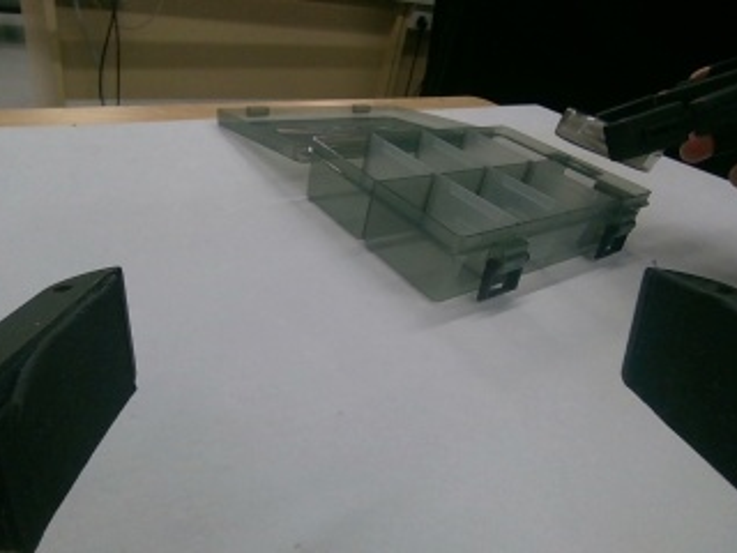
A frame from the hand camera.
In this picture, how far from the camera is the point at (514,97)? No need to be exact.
139 centimeters
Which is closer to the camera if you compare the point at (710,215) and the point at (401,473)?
the point at (401,473)
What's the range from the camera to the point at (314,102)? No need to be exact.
60 centimeters
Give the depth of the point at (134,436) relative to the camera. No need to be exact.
16 centimeters
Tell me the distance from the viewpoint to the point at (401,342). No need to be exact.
23 centimeters
